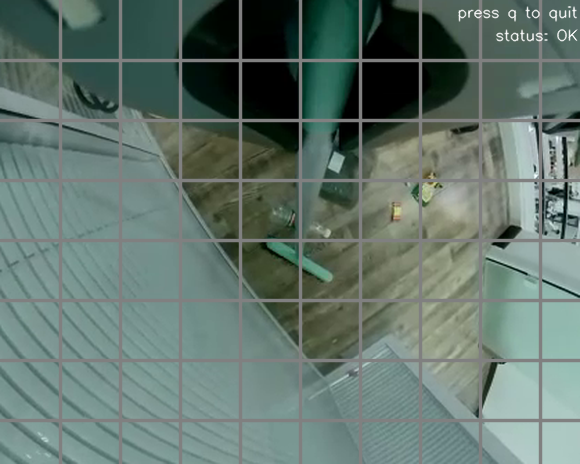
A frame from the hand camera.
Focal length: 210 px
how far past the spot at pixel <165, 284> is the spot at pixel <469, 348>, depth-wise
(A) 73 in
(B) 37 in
(B)
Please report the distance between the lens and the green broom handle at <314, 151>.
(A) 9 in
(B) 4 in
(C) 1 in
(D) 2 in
(B)
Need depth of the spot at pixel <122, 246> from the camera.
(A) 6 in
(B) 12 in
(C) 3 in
(B)
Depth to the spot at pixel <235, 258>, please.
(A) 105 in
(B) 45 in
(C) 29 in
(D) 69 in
(C)
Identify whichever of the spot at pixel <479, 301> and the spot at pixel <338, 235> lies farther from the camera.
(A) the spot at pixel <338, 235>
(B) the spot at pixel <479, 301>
(B)
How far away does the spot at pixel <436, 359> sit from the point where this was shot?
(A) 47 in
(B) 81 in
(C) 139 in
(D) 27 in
(A)
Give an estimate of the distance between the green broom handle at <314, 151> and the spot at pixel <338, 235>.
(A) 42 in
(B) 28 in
(B)
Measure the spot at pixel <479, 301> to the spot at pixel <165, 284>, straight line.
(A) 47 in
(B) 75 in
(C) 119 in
(B)
